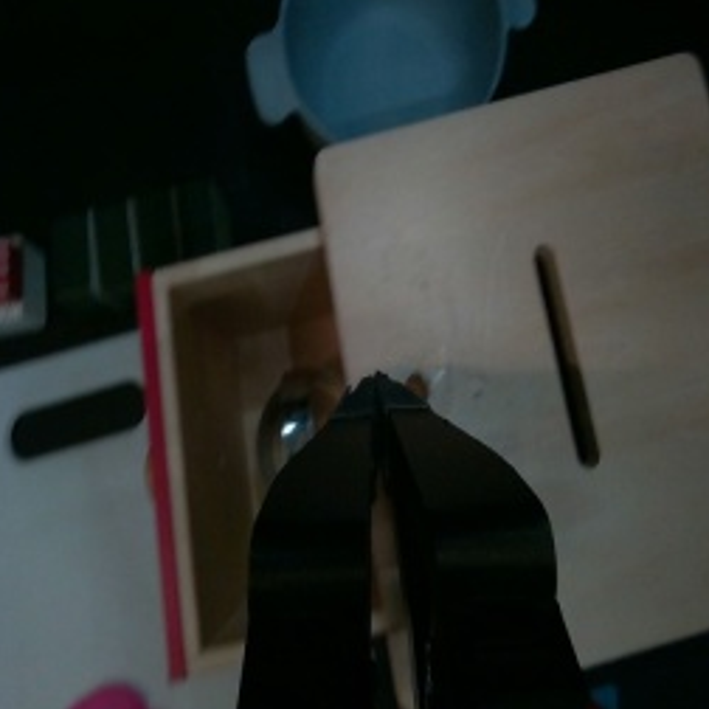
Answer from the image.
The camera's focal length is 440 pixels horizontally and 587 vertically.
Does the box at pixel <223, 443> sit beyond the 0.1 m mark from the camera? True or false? True
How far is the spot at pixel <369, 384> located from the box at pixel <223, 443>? 0.089 m
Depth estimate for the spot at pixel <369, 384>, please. 0.133 m
